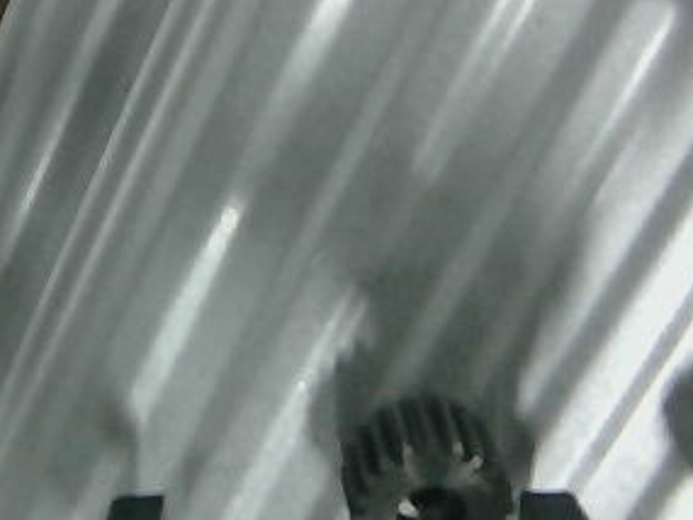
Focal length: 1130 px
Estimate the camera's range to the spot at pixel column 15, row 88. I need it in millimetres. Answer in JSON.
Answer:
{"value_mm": 130}
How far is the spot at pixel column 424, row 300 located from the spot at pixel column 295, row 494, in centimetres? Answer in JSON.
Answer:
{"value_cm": 3}
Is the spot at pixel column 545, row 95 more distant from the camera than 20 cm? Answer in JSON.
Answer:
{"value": false}
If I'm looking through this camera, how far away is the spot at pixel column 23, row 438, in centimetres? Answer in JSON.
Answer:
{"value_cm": 16}
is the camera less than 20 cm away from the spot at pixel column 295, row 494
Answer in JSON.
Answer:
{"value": true}
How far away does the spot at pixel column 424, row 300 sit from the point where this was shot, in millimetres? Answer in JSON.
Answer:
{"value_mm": 151}
